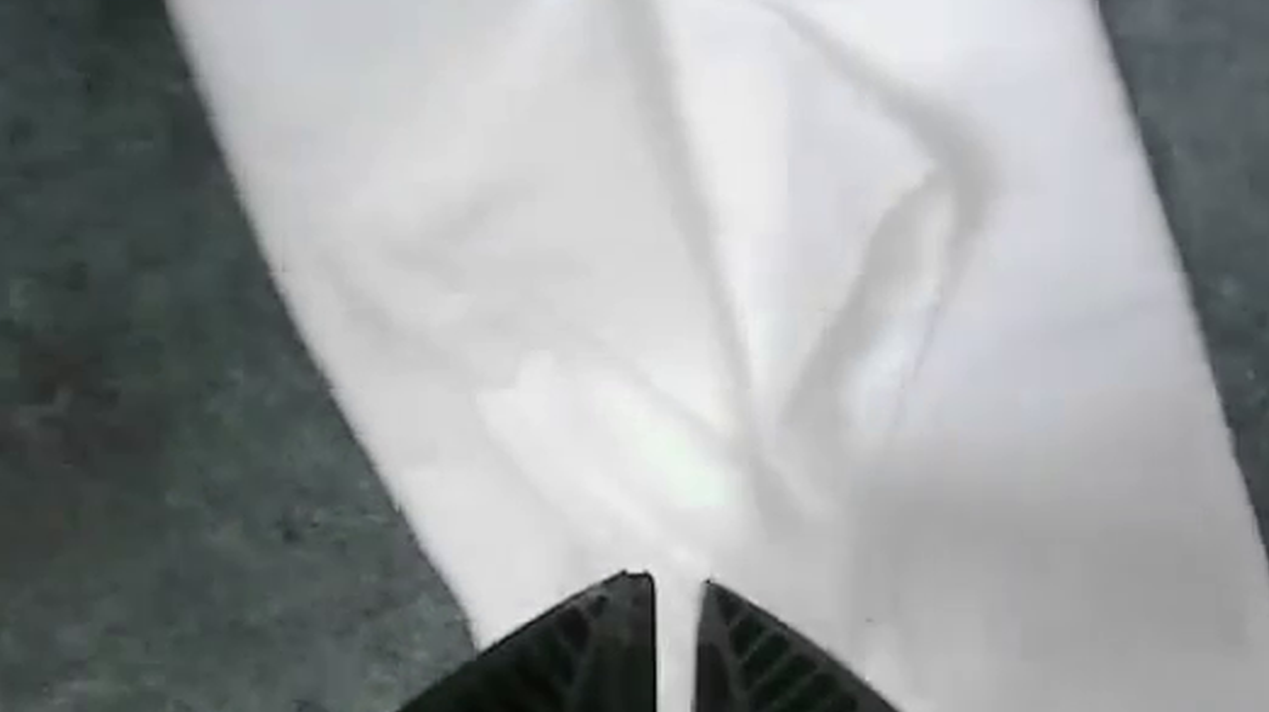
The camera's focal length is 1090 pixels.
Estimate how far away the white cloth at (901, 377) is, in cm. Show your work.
Actual size ~ 13.0 cm
Edges: (413, 527), (1185, 291)
Apparent size = sqrt((1185 - 413)**2 + (527 - 291)**2) = 807 px
Distance from the camera = focal length * actual size / apparent size = 1090 * 13.0 / 807 = 17.6 cm
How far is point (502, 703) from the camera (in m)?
0.11
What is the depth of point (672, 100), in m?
0.16
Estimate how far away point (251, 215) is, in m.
0.16
